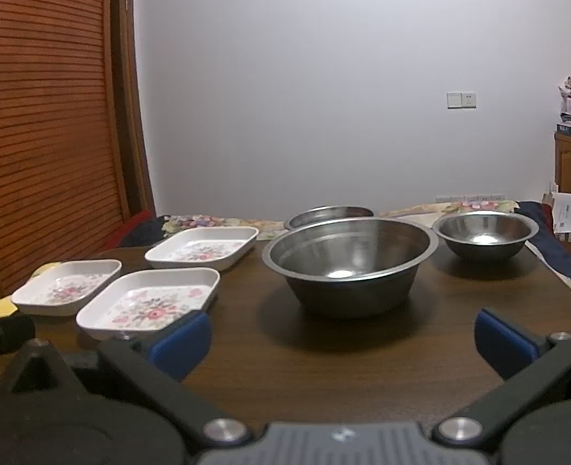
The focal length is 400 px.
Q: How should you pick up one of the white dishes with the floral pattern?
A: Gently, by the rim
Q: From this vantage point, how far off is the large bowl at column 350, row 264?
A: The camera depth at the large bowl at column 350, row 264 is 1.5ft.
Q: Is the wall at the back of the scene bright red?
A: No, the wall is a pale grey-white.
Q: What's the as-the-crow-flies distance from the large bowl at column 350, row 264 to the plates at column 148, row 303?
A: From the large bowl at column 350, row 264 to the plates at column 148, row 303 it is 0.8ft.
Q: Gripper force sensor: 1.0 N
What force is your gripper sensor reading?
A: 1.0 N
Q: What distance is the plates at column 148, row 303 from the camera at?
A: The camera depth at the plates at column 148, row 303 is 1.5ft.
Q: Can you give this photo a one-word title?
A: Tableware
